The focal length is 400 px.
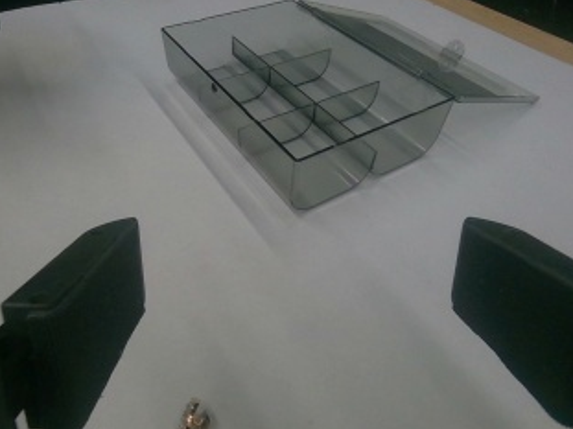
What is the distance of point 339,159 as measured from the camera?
22.6 cm

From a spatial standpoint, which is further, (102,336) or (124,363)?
(124,363)

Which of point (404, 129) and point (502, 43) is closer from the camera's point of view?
point (404, 129)

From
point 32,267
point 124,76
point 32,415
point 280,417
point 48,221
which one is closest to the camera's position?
point 32,415

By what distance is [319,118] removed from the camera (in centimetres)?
28.3

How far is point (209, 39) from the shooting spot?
32.6 cm

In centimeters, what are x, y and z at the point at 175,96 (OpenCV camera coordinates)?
(-9.0, -9.6, 32.0)

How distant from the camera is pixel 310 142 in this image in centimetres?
28.6

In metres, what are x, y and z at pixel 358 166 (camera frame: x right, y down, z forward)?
(0.043, -0.029, 0.244)

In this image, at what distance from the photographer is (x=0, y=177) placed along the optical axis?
0.244 metres

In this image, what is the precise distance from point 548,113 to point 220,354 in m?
0.319

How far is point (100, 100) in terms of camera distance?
309 mm

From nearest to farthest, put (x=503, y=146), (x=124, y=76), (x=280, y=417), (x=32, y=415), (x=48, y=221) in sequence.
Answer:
(x=32, y=415), (x=280, y=417), (x=48, y=221), (x=503, y=146), (x=124, y=76)

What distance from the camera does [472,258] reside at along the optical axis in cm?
9.3

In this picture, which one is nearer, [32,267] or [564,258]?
[564,258]

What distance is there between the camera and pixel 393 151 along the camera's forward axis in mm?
257

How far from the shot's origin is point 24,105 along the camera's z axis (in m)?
0.297

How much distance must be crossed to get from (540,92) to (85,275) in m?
0.399

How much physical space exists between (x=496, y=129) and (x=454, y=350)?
0.640ft

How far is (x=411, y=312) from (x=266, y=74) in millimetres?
208

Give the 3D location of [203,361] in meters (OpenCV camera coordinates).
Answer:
(-0.038, 0.067, 0.179)

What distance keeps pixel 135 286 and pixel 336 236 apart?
0.160m

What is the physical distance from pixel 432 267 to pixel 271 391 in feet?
0.363
